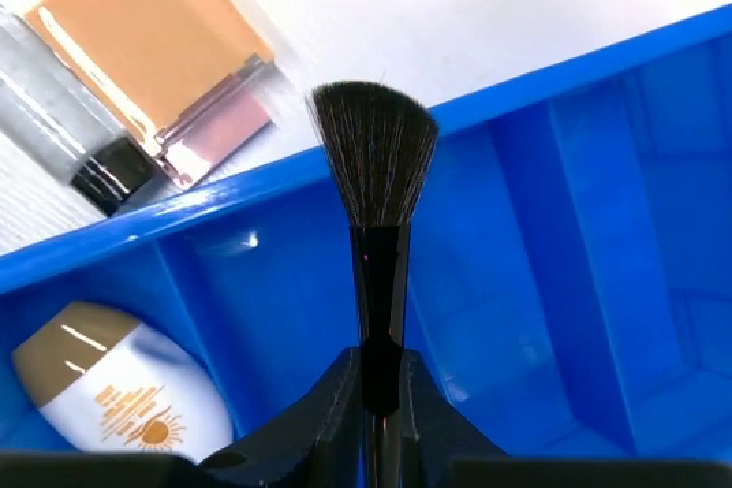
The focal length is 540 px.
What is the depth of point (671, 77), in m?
0.263
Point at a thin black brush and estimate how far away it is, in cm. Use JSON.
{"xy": [374, 172], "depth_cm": 12.1}
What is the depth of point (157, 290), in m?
0.242
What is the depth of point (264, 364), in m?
0.263
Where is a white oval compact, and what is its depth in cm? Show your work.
Position in the image: (111, 377)
Edge pixels: (74, 443), (174, 343)
Apparent size = sqrt((174 - 74)**2 + (443 - 343)**2) = 141 px
Physical size ~ 5.7 cm
Distance from the camera = focal length * physical size / apparent size = 540 * 5.7 / 141 = 21.8 cm
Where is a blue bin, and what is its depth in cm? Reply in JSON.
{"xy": [719, 172], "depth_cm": 26.1}
